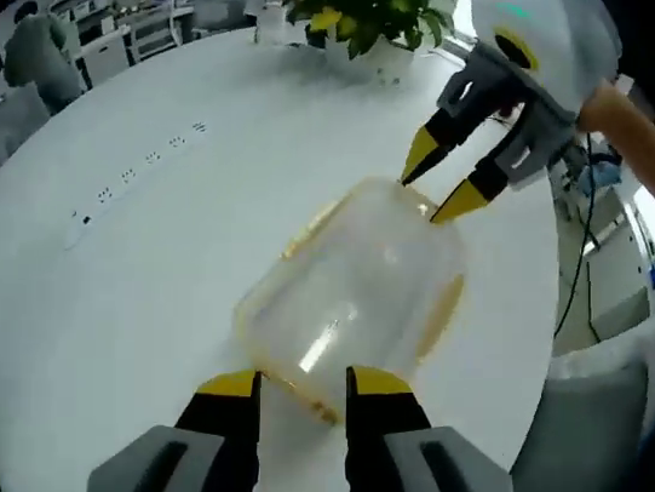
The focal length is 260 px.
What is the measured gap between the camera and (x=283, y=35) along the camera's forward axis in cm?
58.1

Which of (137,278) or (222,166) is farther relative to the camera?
(222,166)

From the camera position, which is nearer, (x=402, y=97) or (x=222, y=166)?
(x=222, y=166)

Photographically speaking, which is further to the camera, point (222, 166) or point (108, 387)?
point (222, 166)

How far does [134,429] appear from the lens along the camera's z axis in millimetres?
126

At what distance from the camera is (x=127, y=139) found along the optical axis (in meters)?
0.29

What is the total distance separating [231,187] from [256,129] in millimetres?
120

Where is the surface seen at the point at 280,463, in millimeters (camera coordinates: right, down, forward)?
(-32, 168, 143)

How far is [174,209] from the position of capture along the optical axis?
24.2 cm

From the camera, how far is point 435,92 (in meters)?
0.55

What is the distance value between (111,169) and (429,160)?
394 millimetres

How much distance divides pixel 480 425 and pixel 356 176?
318 millimetres

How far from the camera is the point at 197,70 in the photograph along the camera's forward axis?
17.30 inches

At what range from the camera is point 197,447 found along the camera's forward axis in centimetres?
4.1

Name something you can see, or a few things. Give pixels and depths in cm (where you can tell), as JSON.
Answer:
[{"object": "white table", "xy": [103, 303], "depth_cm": 17.4}, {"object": "clear food container", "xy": [351, 291]}, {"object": "yellow latch", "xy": [299, 396]}, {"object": "power strip", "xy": [134, 176], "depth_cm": 25.7}, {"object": "potted plant", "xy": [363, 6]}]

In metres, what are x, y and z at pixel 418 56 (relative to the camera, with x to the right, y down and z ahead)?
(0.393, -0.774, 0.792)

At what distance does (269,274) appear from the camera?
0.725ft

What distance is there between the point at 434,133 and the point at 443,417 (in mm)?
237
